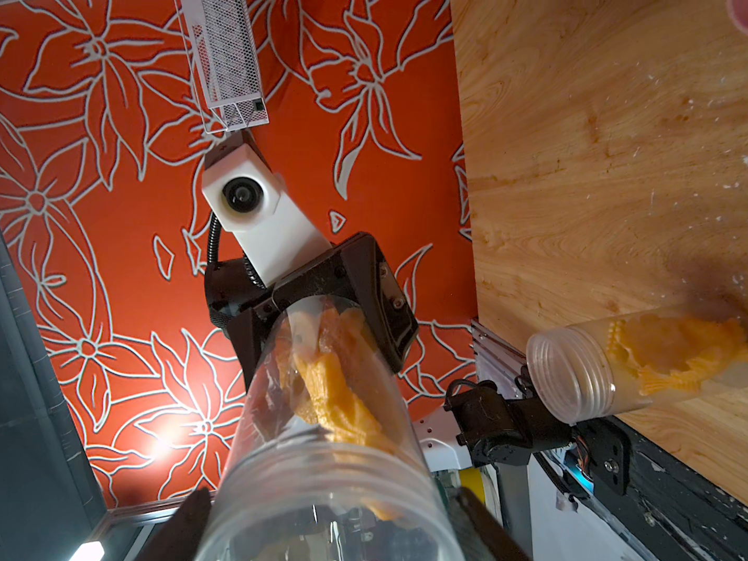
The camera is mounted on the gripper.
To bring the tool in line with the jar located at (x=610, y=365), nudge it right.
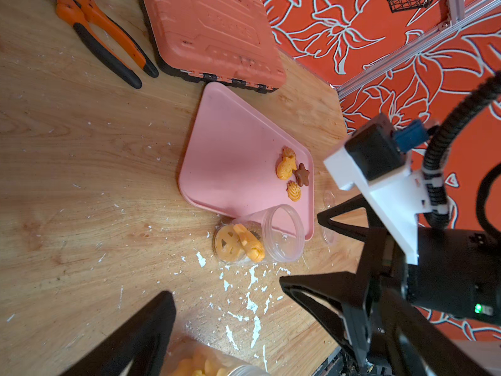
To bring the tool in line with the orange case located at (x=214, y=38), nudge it left.
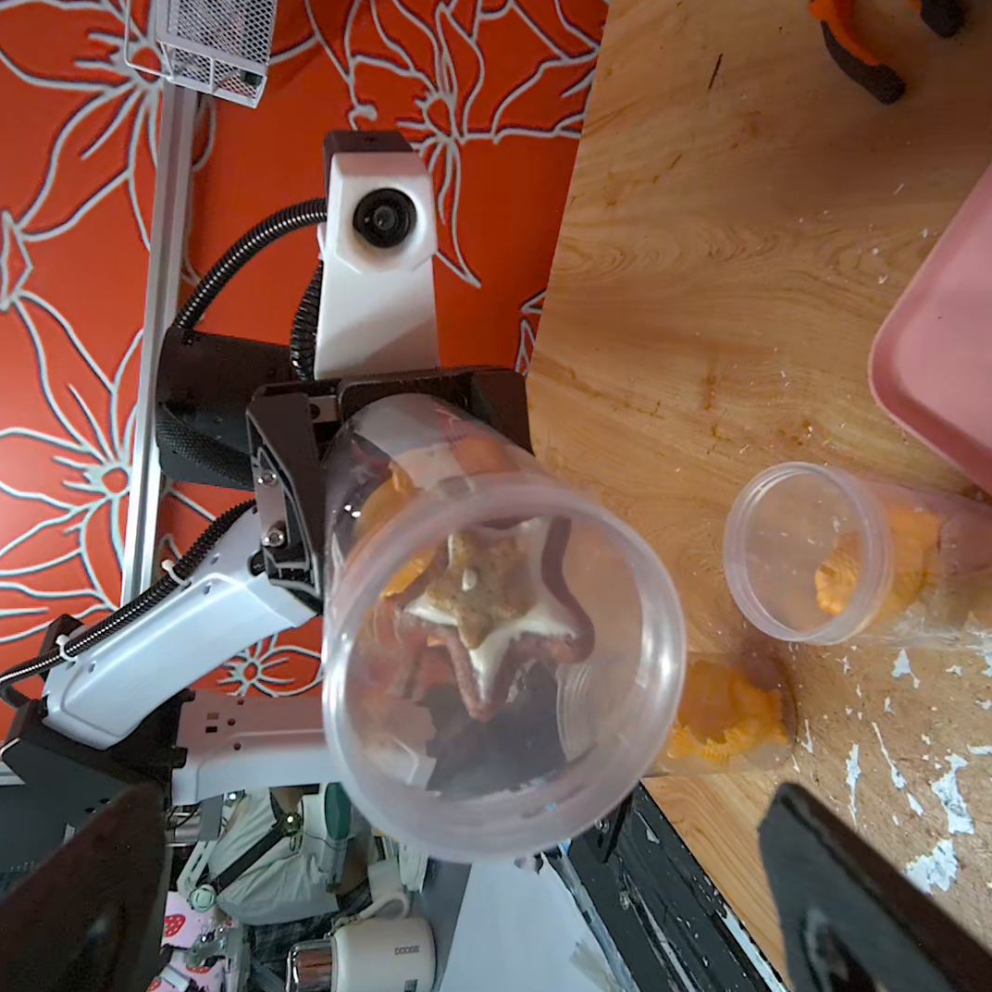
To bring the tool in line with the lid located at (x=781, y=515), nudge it right.
